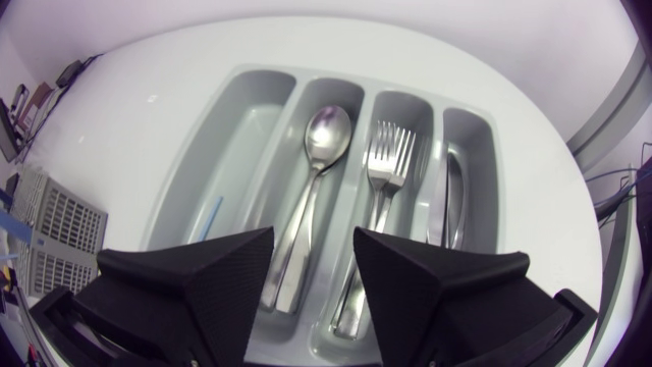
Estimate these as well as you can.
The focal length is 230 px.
(1) Does the spot at (460, 45) fall at a range of less than 89 centimeters from the camera? Yes or no?
Solution: yes
(2) Does the drawer organizer seen at (245, 122) fall at a range of less than 49 centimeters from the camera? Yes or no?
Solution: yes
(3) Does the spot at (269, 41) fall at a range of less than 60 centimeters from the camera? Yes or no?
Solution: yes
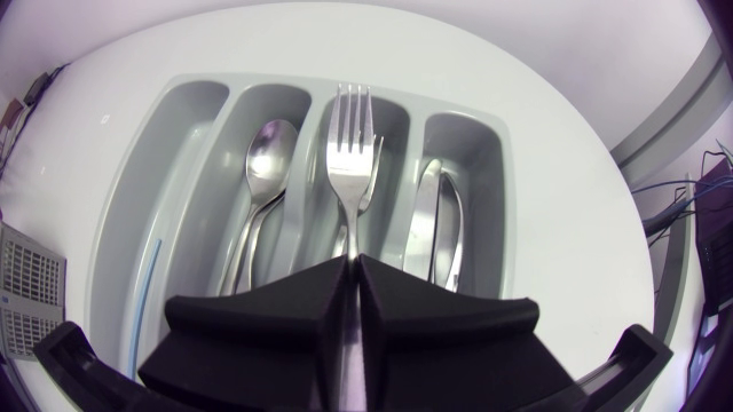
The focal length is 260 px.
(4) Does the spoon seen at (266, 172) fall at a range of less than 44 centimeters from the camera? Yes or no?
Solution: yes
(5) Does the spot at (191, 232) fall at a range of less than 21 centimeters from the camera? Yes or no?
Solution: yes
(6) Does the fork seen at (352, 137) fall at a range of less than 17 centimeters from the camera? Yes or no?
Solution: yes
